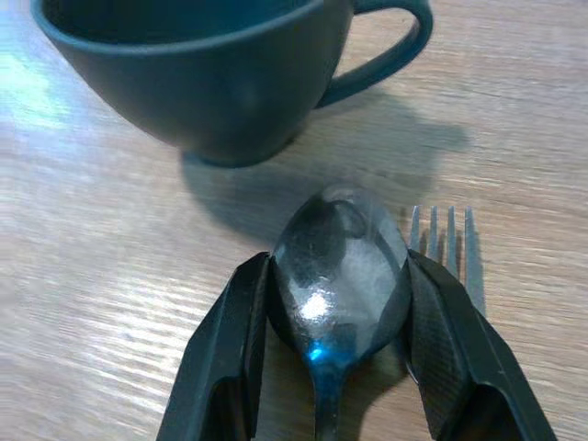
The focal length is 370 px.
**Question:** Compute the depth of the shiny metal spoon seen at <339, 277> in camera coordinates. Give it in inches. Return JSON.
**Answer:** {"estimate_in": 3.5}

**Question:** Is the distance from the camera to the silver metal fork seen at <451, 246> greater than the distance to the surface at <104, 71>? Return JSON.
**Answer:** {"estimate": true}

**Question:** Nearer to camera: the surface at <460, 198>, or the surface at <88, 166>? Return JSON.
**Answer:** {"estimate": "surface at <460, 198>"}

